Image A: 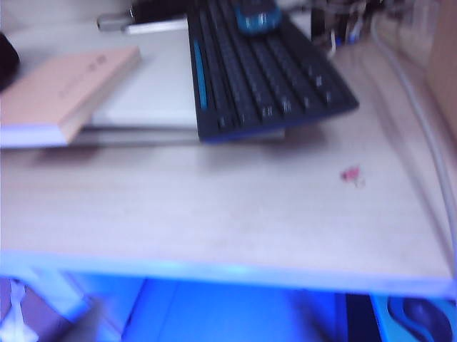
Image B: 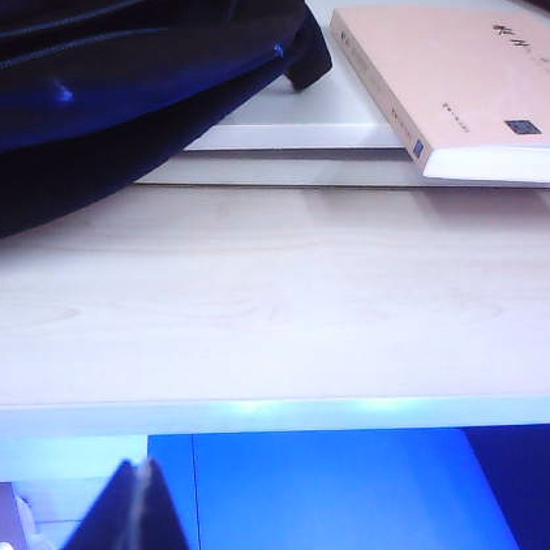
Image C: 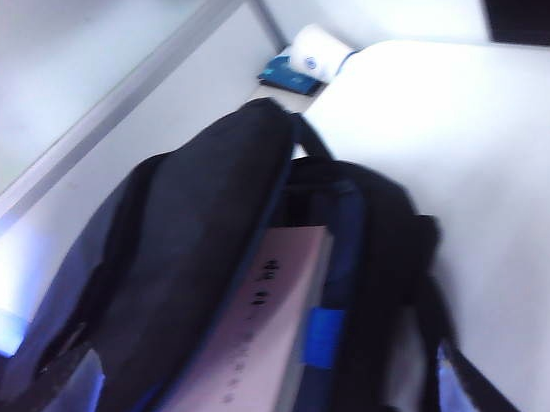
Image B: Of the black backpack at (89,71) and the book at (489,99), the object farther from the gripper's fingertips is the book.
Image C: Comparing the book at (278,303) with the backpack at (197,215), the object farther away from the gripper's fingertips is the book.
